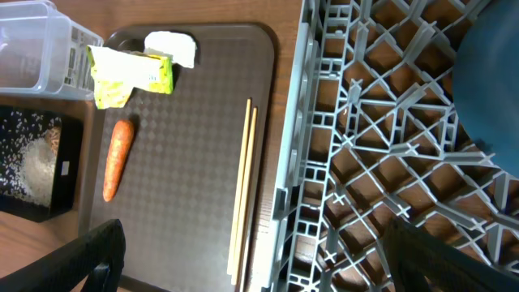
Looking across the image horizontally, which side of the gripper fingers is the brown serving tray located at (x=172, y=205) on?
Answer: Left.
If we want the gripper farther from the orange carrot, do we nudge it right or left?
Answer: Right.
Does a 20 cm forward stroke of the gripper carry the fingertips past the brown serving tray located at (x=172, y=205)?
Answer: No.
Should the orange carrot go down or up in the frame in order to reach the brown serving tray located at (x=172, y=205)?
Answer: Down.
